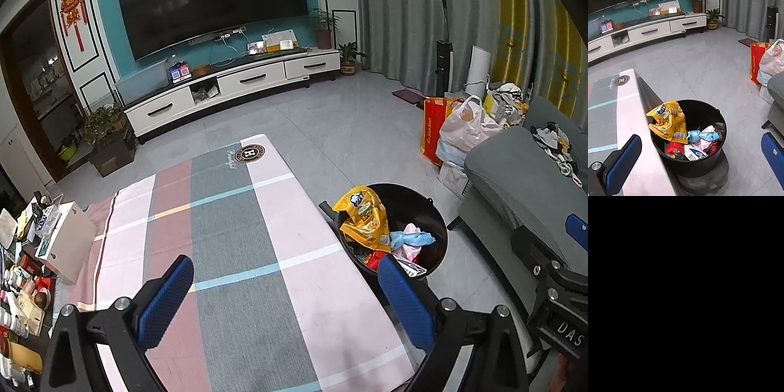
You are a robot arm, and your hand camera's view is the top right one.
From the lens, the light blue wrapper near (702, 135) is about 438 mm away.
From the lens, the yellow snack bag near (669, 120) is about 391 mm away.
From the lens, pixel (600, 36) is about 1553 mm away.
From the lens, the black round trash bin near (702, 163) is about 343 mm away.
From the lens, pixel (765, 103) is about 995 mm away.
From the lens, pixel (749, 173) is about 643 mm away.
